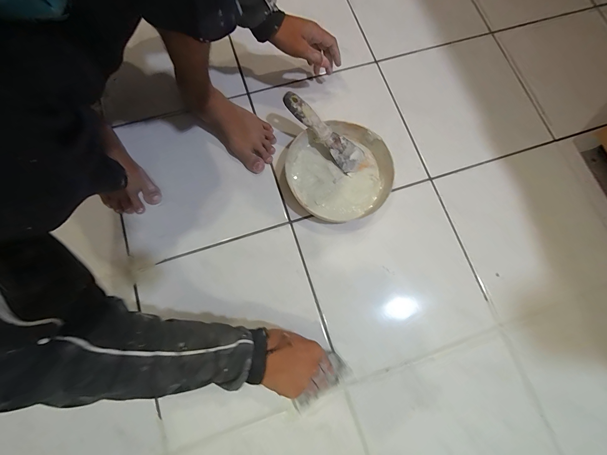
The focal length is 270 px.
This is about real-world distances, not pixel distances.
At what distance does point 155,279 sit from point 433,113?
67.1cm

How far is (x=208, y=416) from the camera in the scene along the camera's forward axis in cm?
43.6

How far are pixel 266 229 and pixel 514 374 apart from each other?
1.641 feet

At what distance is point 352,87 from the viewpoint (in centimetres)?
59.0

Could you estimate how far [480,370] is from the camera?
457mm

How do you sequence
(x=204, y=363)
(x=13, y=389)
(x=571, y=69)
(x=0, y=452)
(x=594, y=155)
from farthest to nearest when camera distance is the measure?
(x=571, y=69) → (x=594, y=155) → (x=0, y=452) → (x=204, y=363) → (x=13, y=389)

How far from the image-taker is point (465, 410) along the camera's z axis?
17.40 inches

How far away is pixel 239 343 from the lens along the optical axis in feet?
1.107

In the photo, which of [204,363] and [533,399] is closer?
[204,363]

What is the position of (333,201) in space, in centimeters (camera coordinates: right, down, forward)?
(5.8, -5.0, 51.9)

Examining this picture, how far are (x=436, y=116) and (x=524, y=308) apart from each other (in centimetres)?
42.3

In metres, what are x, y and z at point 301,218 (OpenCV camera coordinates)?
(-0.003, -0.018, 0.519)

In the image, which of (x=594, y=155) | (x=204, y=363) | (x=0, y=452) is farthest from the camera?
(x=594, y=155)

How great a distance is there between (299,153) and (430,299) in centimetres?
37.2

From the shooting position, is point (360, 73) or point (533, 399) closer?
point (533, 399)

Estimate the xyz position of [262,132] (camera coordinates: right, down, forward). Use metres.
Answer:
(-0.082, -0.192, 0.536)

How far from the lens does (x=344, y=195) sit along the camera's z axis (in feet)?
1.706

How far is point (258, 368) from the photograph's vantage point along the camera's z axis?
35.2 cm

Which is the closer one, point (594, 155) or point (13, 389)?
point (13, 389)

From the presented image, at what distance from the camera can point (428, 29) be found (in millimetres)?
646

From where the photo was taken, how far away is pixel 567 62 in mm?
695

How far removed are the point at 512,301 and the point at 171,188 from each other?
2.221 ft

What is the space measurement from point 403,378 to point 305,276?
0.239 meters
